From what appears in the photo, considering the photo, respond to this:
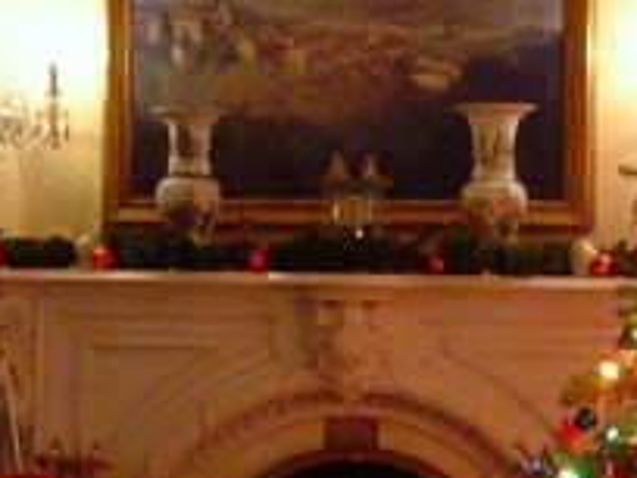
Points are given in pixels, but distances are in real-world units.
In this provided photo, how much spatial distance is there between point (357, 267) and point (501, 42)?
33.7 inches

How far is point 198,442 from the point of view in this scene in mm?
6403

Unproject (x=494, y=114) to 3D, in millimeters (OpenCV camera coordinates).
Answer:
(520, -368, 6438)

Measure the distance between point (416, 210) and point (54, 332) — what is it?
3.77 feet

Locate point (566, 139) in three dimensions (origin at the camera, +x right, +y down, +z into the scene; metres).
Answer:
(0.74, -0.30, 6.54)

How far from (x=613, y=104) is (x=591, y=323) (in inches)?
27.1

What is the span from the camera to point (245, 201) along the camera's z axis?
261 inches

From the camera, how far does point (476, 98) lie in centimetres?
660

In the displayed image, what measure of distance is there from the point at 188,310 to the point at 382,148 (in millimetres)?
782

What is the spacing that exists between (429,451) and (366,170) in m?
0.86

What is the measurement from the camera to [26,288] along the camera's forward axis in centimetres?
639

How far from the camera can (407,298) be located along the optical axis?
637 cm

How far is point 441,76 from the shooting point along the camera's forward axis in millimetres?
6615

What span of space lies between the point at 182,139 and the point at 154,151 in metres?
0.17

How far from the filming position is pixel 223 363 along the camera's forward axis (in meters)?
6.42

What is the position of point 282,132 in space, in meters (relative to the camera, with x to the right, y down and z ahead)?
(-0.11, -0.32, 6.64)

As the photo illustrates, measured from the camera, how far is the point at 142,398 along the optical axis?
6431mm

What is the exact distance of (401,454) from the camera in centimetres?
643
